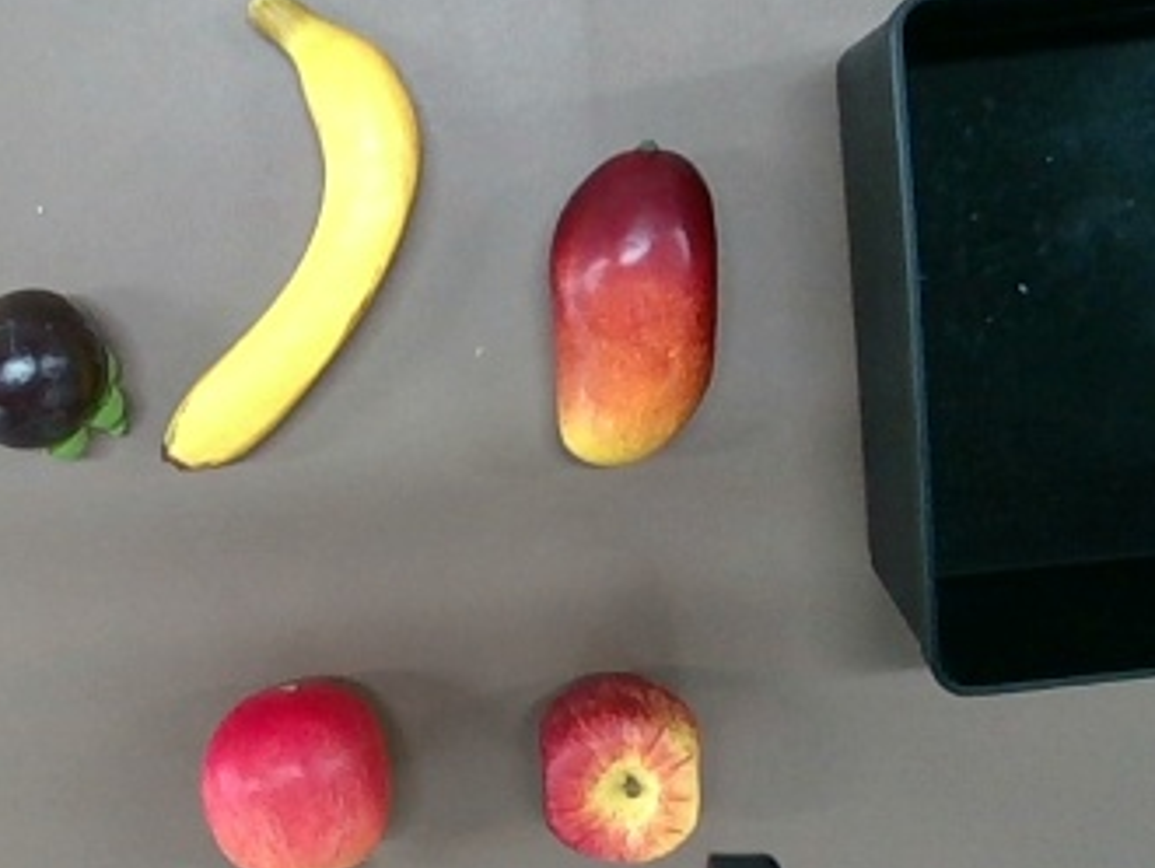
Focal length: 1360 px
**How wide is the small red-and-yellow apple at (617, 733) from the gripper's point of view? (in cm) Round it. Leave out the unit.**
6

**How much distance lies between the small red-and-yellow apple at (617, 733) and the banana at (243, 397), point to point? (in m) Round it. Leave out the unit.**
0.19

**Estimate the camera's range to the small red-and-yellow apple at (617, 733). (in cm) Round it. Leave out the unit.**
52

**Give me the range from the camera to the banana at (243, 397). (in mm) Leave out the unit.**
530

